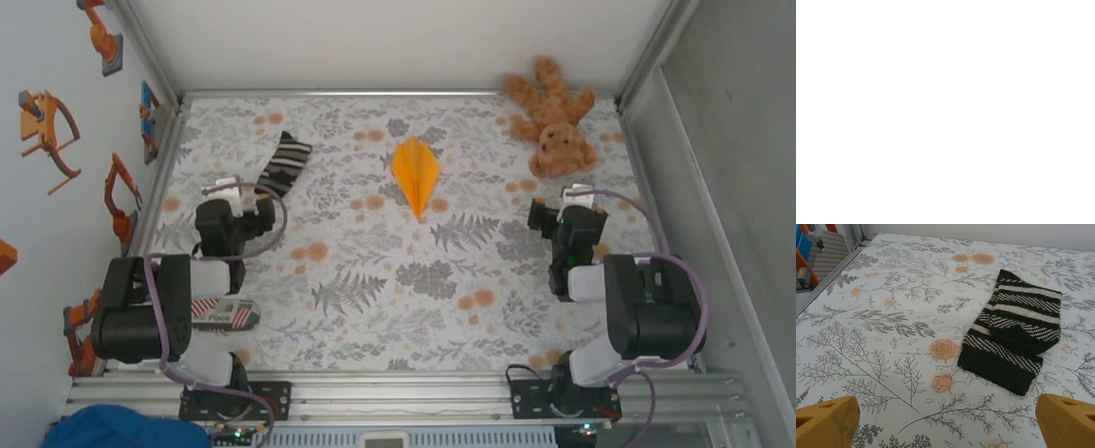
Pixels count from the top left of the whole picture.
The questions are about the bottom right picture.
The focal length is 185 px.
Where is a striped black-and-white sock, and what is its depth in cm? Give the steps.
Location: (1015, 327)
Edge pixels: (979, 315), (1049, 348)
Apparent size = sqrt((1049 - 979)^2 + (348 - 315)^2) = 77 px
True size ≈ 8.5 cm
Distance = focal length * true size / apparent size = 185 * 8.5 / 77 = 20.4 cm
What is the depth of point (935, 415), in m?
0.158
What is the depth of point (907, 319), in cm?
23.2
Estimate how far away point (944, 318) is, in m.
0.233
